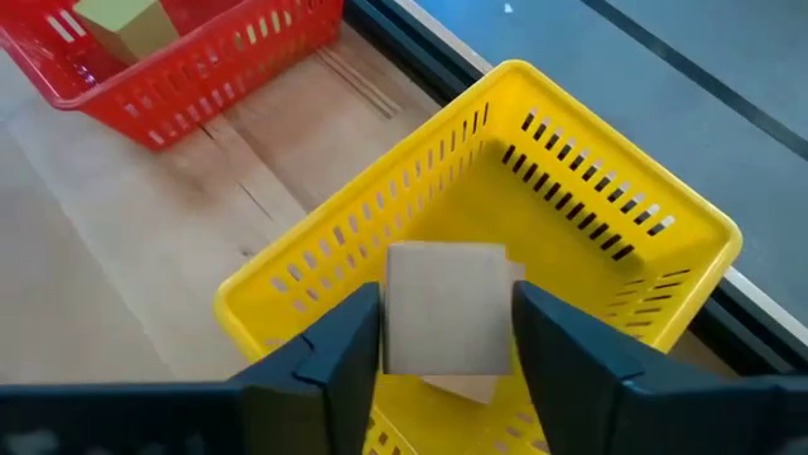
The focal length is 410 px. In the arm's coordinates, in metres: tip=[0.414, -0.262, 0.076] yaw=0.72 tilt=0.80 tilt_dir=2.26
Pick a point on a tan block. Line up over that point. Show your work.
Tan block: at (445, 310)
Going straight down, the gripper lands at: (448, 298)
Error right in the picture ≈ -0.002 m
Error up in the picture ≈ -0.006 m
Picture right, in the arm's axes = (cos(yaw), sin(yaw)) = (cos(0.72), sin(0.72)) = (0.752, 0.659)
Picture up, in the arm's axes = (-sin(yaw), cos(yaw)) = (-0.659, 0.752)
Move = error right * picture right + error up * picture up = -0.002 * (0.752, 0.659) + (-0.006) * (-0.659, 0.752) = (0.002, -0.006) m
New position = tip + move = (0.414, -0.262) + (0.002, -0.006) = (0.416, -0.268) m
Length of the move = sqrt(0.002^2 + (-0.006)^2) = 0.006 m
Lined up to begin with (within 0.02 m)? 0.006 < 0.02, so yes
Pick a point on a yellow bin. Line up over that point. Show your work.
Yellow bin: at (594, 207)
Going straight down, the gripper lands at: (448, 298)
Error right in the picture ≈ 0.076 m
Error up in the picture ≈ 0.057 m
Picture right, in the arm's axes = (cos(yaw), sin(yaw)) = (cos(0.72), sin(0.72)) = (0.752, 0.659)
Picture up, in the arm's axes = (-sin(yaw), cos(yaw)) = (-0.659, 0.752)
Move = error right * picture right + error up * picture up = 0.076 * (0.752, 0.659) + 0.057 * (-0.659, 0.752) = (0.020, 0.093) m
New position = tip + move = (0.414, -0.262) + (0.020, 0.093) = (0.434, -0.169) m
Length of the move = sqrt(0.020^2 + 0.093^2) = 0.095 m
Lined up to begin with (within 0.02 m)? 0.095 >= 0.02, so no
